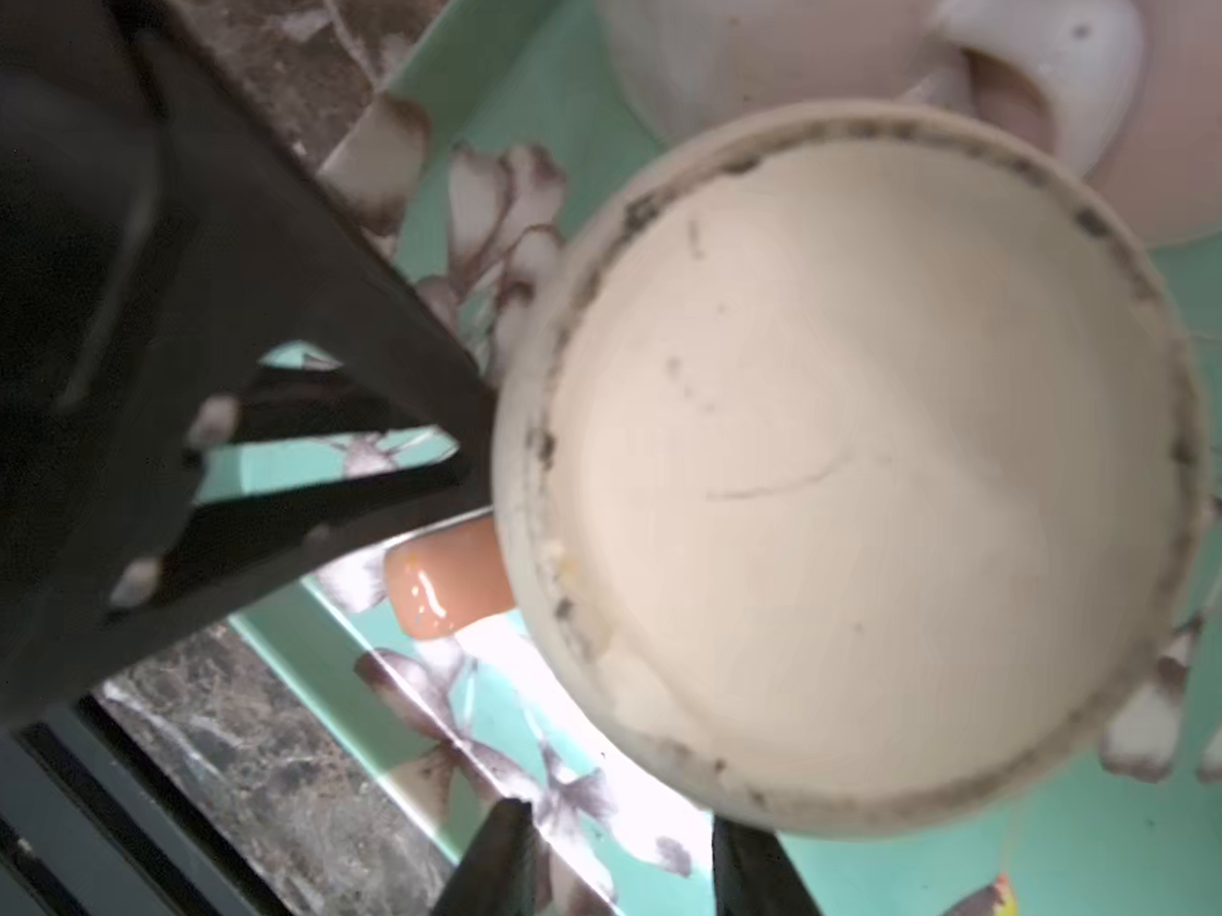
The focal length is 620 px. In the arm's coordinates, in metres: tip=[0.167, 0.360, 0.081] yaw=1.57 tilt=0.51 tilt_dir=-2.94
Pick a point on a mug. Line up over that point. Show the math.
Mug: pixel (751, 19)
Where the gripper would land: (654, 693)
Error right in the picture ≈ 0.020 m
Error up in the picture ≈ 0.122 m
Picture right, in the arm's axes = (cos(yaw), sin(yaw)) = (cos(1.57), sin(1.57)) = (0.001, 1.000)
Picture up, in the arm's axes = (-sin(yaw), cos(yaw)) = (-1.000, 0.001)
Move = error right × picture right + error up × picture up = 0.020 × (0.001, 1.000) + 0.122 × (-1.000, 0.001) = (-0.122, 0.020) m
Target = tip + move = (0.167, 0.360) + (-0.122, 0.020) = (0.045, 0.380) m
Distance to move = √((-0.122)² + 0.020²) = 0.124 m
Lined up before the move (within 0.02 m)? 0.124 ≥ 0.02, so no
